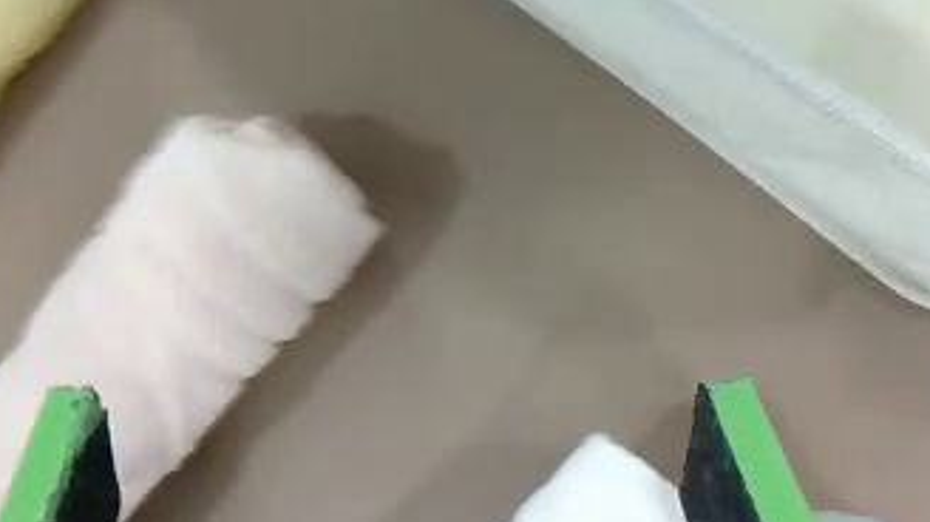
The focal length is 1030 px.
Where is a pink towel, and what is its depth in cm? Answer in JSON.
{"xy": [233, 228], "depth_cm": 31.6}
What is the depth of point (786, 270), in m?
0.317
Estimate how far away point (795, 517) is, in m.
0.110
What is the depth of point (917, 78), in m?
0.311
